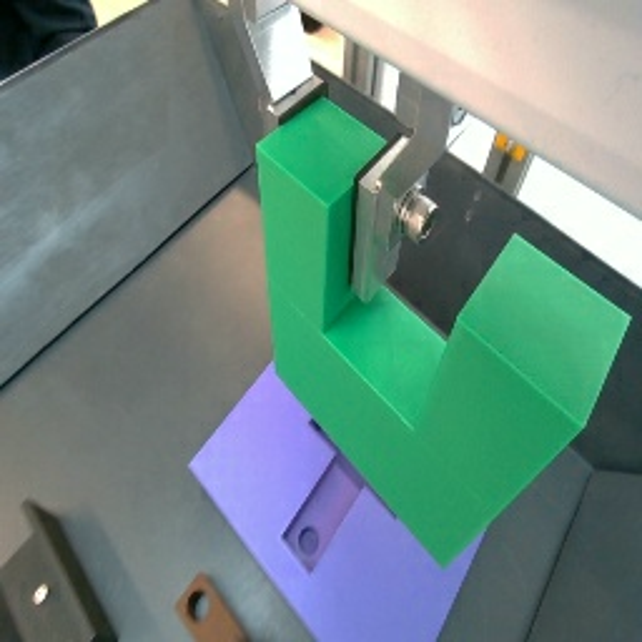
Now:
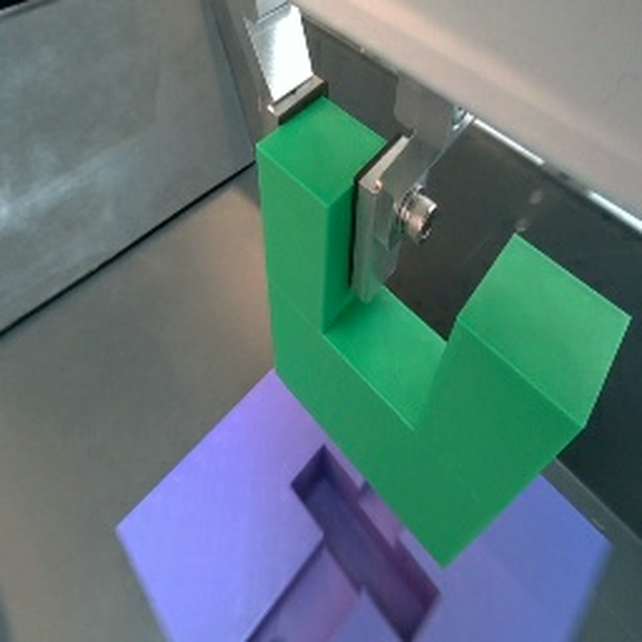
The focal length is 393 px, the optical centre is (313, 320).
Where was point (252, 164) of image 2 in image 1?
[251, 165]
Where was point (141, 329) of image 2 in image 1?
[176, 318]
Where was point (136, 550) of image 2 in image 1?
[205, 478]
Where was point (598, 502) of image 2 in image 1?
hidden
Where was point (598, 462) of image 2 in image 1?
hidden
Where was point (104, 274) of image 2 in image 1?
[137, 275]
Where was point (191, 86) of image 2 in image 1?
[196, 104]
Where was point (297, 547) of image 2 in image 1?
[317, 463]
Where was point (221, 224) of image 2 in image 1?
[230, 222]
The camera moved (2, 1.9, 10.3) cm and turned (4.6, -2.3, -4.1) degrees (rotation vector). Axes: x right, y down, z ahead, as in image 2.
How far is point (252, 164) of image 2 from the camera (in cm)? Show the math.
In image 1: (251, 165)
Lens distortion: small, but non-square pixels can throw off triangulation
Depth: about 52.2 cm
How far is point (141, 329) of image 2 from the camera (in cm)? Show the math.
In image 1: (176, 318)
Lens distortion: small
With the camera's turn undone = (176, 318) rotated by (-4.6, 2.3, 4.1) degrees = (193, 340)
Parallax in x = 193 - 141 = 52 px
Pixels from centre = 193 - 313 = -120 px
Depth = (focal length * move right - pixels from centre * move ahead) / parallax = (393 * 2 - (-120) * 10.3) / 52 = (786 - (-1236)) / 52 = 2022 / 52 = 38.9 cm
